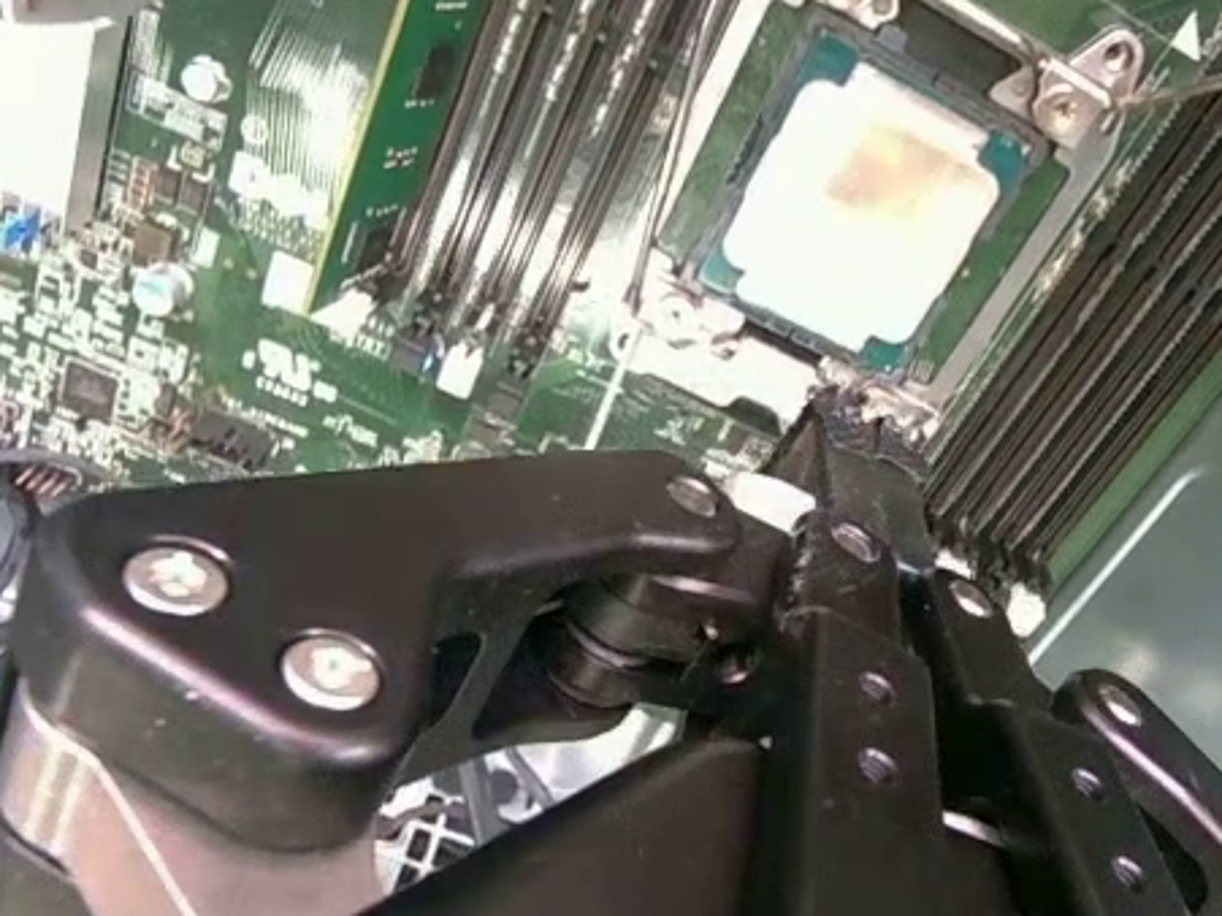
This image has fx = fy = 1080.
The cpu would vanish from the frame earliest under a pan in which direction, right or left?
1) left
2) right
1

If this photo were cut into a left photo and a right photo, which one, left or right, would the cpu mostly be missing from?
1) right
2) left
2

